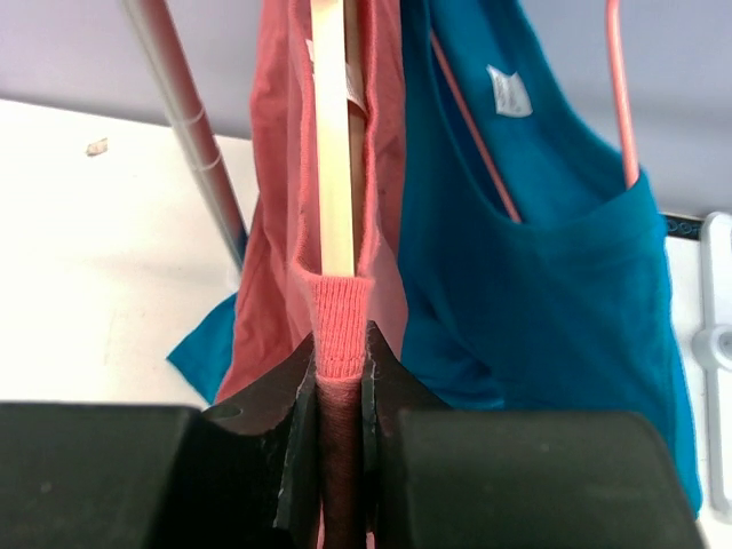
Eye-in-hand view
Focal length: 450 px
[request] I need the actual distance from the surface at (146, 251) to the surface at (543, 97), not the on-screen one.
A: 30.7 centimetres
B: 48.1 centimetres
[reply] B
[request] What's the camera depth reading for the surface at (543, 97)?
A: 15.0 centimetres
B: 21.6 centimetres
[reply] B
[request] Along the viewing direction, how far away is the surface at (146, 251)?
A: 53.9 centimetres
B: 83.1 centimetres
C: 35.0 centimetres
D: 22.7 centimetres
[reply] A
[request] If I'm looking through this camera, how far away is the surface at (349, 509)?
A: 16.1 centimetres
B: 8.9 centimetres
[reply] B
[request] So how far is the surface at (112, 143) from the surface at (349, 509)?
A: 110.2 centimetres
B: 64.4 centimetres
[reply] B
